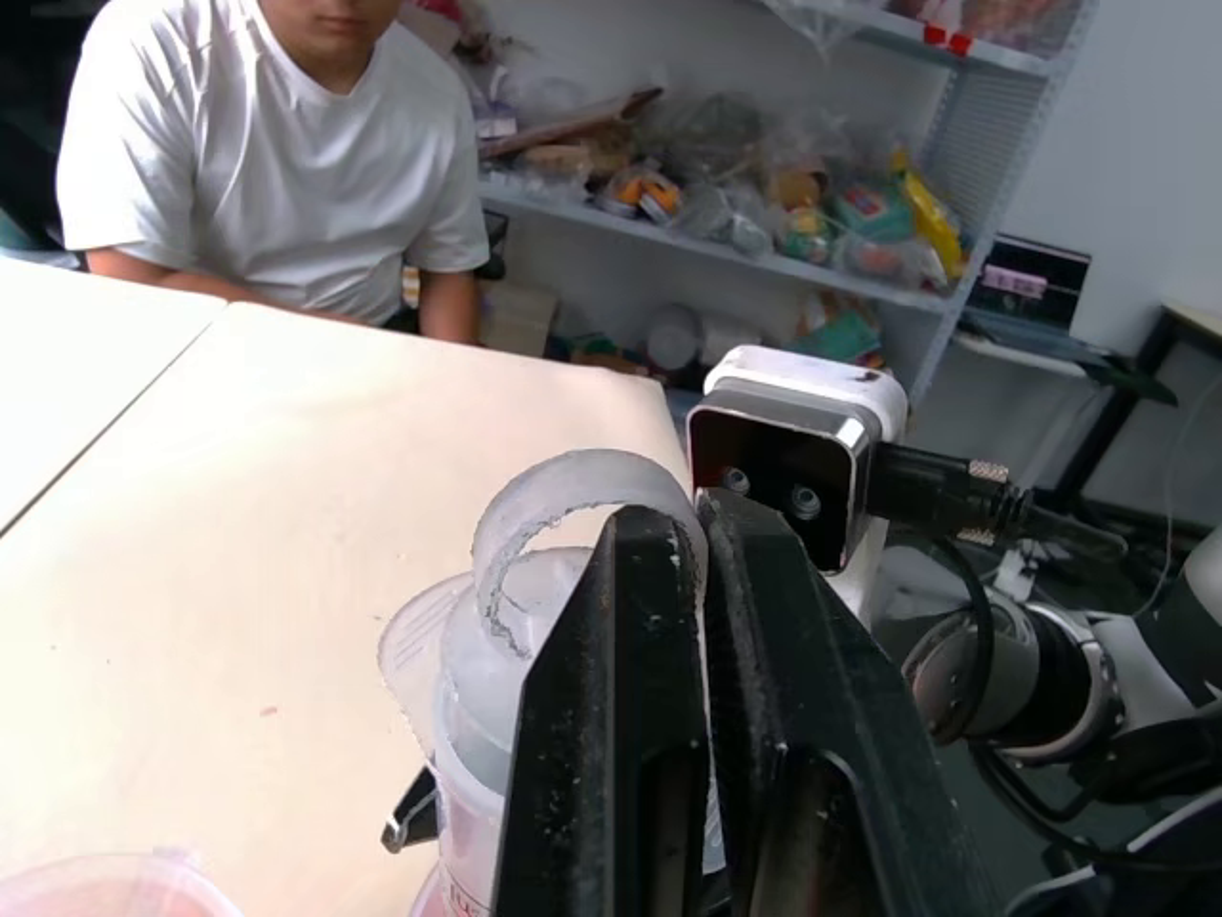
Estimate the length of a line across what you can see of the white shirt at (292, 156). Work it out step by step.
Real size ≈ 45.8 cm
Endpoints: (69, 114), (476, 191)
Size in pixels = √((476 - 69)² + (191 - 114)²) = 414 px
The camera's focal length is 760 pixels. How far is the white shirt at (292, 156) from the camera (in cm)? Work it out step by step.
Distance from the camera = focal length · real size / size in pixels = 760 · 45.8 / 414 = 84.1 cm
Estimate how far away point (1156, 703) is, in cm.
29.3
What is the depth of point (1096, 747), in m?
0.303
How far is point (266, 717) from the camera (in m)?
0.302
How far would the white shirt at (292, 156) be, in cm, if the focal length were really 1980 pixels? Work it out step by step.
Distance from the camera = focal length · real size / size in pixels = 1980 · 45.8 / 414 = 219.0 cm
